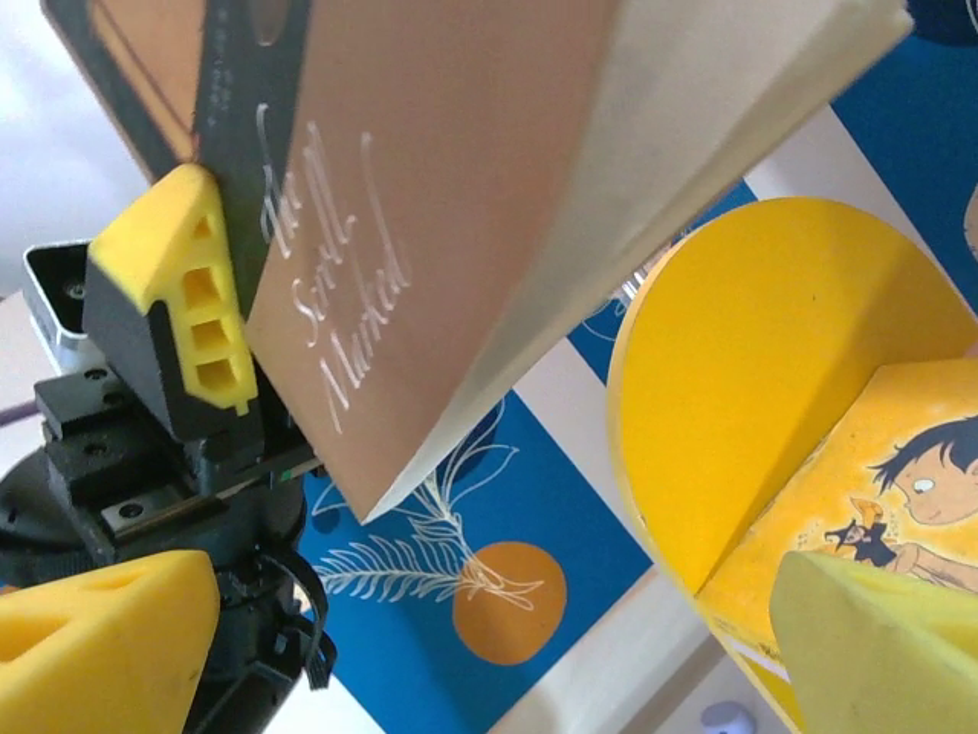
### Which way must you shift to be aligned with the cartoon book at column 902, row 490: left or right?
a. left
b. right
b.

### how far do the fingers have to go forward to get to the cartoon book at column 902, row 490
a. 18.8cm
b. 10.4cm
b.

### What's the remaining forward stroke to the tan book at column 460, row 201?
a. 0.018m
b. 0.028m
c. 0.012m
b.

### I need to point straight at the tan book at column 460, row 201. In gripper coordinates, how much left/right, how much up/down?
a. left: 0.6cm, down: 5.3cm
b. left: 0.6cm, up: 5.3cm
b.

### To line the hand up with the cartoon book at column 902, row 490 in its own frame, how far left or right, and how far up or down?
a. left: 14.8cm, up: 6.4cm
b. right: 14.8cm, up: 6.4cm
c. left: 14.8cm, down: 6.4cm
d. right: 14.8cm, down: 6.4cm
d.

